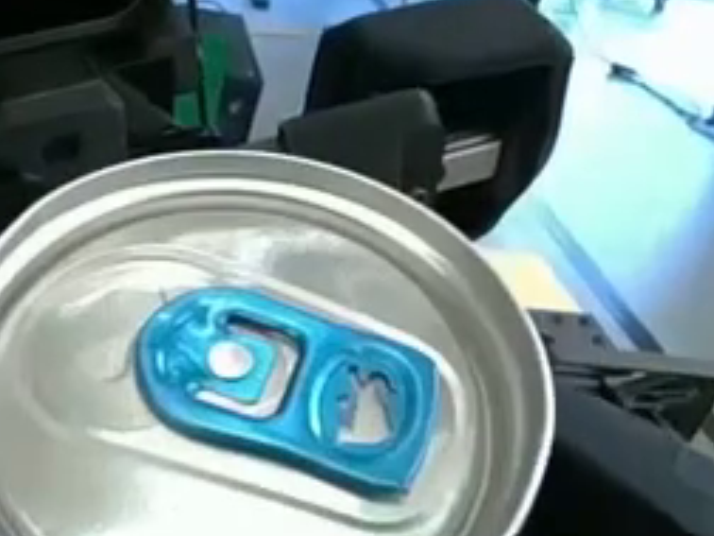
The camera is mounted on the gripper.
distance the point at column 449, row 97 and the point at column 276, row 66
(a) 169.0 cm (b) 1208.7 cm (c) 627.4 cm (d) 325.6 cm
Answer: d
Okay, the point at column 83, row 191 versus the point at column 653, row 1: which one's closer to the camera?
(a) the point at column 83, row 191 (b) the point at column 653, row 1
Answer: a
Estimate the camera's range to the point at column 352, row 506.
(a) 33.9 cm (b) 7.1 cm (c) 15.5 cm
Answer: b
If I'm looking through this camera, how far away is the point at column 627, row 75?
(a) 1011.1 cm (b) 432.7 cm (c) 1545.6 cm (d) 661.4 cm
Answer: b
